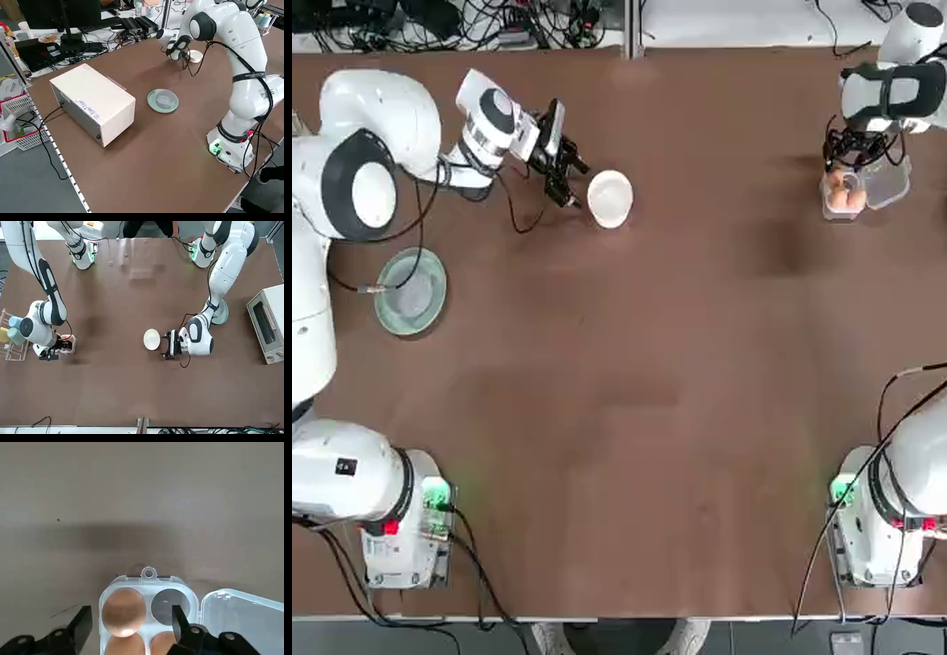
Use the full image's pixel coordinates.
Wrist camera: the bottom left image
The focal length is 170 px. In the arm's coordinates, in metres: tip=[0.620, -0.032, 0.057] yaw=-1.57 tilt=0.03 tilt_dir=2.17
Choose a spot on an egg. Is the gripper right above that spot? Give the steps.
Egg: at (124, 612)
Going straight down, the gripper lands at: (133, 607)
Offset right in the image: about -0.007 m
Offset up in the image: about -0.004 m
Image right, in the arm's axes = (cos(yaw), sin(yaw)) = (cos(-1.57), sin(-1.57)) = (0.001, -1.000)
Image up, in the arm's axes = (-sin(yaw), cos(yaw)) = (1.000, 0.001)
Move = offset right * image right + offset up * image up = -0.007 * (0.001, -1.000) + (-0.004) * (1.000, 0.001) = (-0.004, 0.007) m
Target = tip + move = (0.620, -0.032) + (-0.004, 0.007) = (0.616, -0.025) m
Distance to move = sqrt((-0.004)^2 + 0.007^2) = 0.008 m
Lined up (within 0.02 m)? 0.008 < 0.02, so yes
